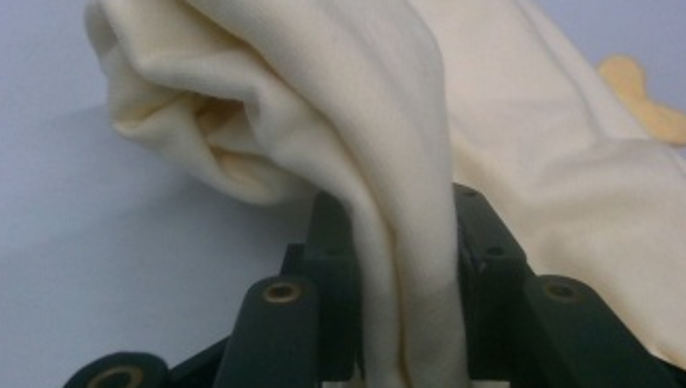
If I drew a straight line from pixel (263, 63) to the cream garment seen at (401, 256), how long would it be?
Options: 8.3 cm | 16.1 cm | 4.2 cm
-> 4.2 cm
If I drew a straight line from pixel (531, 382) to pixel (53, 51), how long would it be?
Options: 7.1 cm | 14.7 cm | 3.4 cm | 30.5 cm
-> 14.7 cm
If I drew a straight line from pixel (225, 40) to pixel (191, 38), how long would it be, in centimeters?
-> 0.6 cm
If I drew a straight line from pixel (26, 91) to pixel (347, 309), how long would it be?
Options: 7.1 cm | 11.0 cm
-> 11.0 cm
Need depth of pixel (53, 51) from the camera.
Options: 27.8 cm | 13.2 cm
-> 13.2 cm
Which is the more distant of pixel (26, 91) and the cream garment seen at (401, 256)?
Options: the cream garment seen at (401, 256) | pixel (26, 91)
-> pixel (26, 91)
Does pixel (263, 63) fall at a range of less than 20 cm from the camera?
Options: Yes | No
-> Yes
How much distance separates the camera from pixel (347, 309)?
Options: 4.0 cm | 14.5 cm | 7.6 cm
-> 7.6 cm
